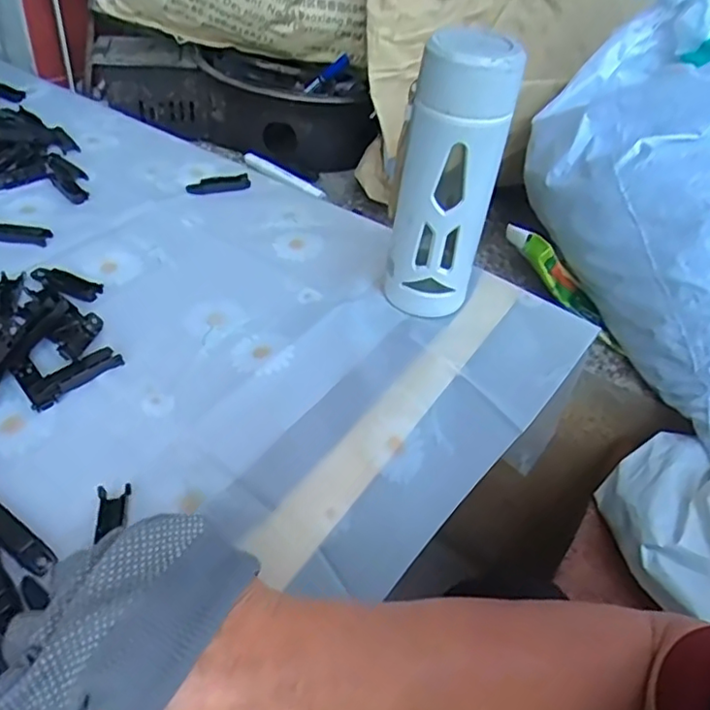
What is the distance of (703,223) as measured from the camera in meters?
0.532

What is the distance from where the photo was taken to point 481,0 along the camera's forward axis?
0.769 meters

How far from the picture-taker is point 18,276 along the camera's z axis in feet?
1.642

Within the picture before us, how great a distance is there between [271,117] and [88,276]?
0.439 m

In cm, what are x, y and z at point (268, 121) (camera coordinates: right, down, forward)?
(-12.0, -32.4, 85.1)

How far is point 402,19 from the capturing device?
713 mm

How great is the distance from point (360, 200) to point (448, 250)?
38.3 cm

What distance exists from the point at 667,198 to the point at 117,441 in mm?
492

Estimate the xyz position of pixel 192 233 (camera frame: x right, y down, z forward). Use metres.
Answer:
(-0.152, -0.114, 0.575)

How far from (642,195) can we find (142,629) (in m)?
0.530

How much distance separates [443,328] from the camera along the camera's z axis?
50.2 cm

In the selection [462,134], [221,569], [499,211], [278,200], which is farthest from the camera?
[499,211]

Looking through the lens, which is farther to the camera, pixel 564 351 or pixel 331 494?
pixel 564 351

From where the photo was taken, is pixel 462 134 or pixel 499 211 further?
pixel 499 211

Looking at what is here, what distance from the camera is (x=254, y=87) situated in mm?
820

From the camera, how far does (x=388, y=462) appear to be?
40.7cm

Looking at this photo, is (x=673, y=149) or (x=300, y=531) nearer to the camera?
(x=300, y=531)

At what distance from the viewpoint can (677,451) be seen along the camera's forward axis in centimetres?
54.3

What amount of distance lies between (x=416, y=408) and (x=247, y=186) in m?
0.329

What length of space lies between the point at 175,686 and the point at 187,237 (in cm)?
40.9

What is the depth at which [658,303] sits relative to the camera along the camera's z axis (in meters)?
0.567

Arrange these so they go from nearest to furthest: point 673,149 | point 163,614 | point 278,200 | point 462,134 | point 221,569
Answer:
point 163,614 < point 221,569 < point 462,134 < point 673,149 < point 278,200

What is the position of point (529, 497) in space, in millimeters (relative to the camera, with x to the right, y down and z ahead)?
(225, 184, 792)
